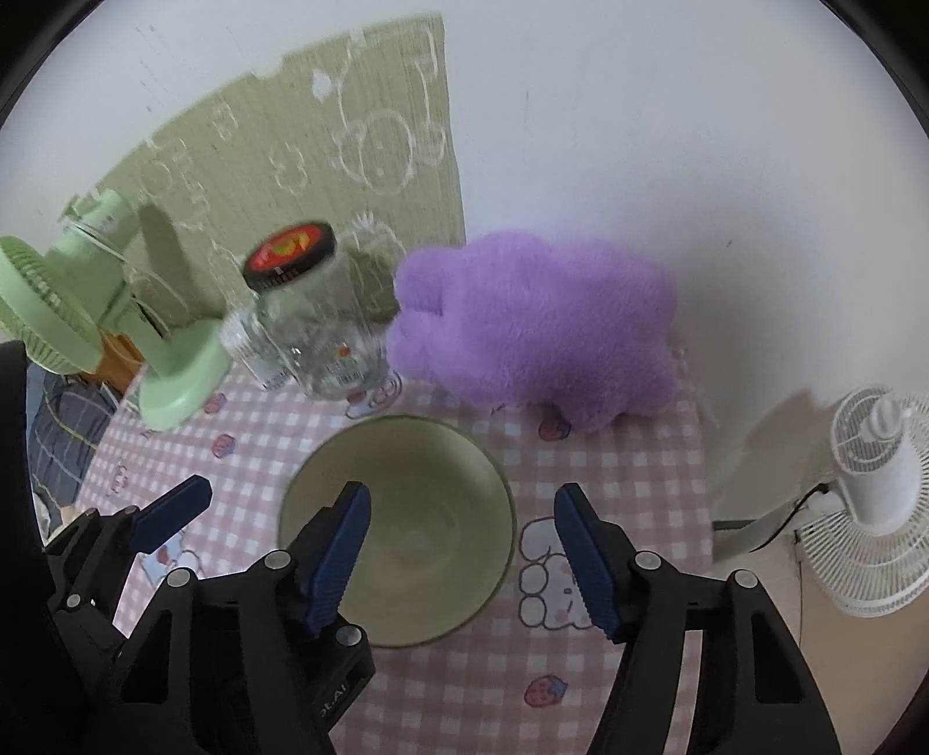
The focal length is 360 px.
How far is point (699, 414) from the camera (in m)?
0.395
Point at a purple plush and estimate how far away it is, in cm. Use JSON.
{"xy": [508, 318], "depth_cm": 22.7}
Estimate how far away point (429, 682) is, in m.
0.170
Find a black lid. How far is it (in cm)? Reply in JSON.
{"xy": [295, 250], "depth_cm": 20.5}
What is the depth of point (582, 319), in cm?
21.5
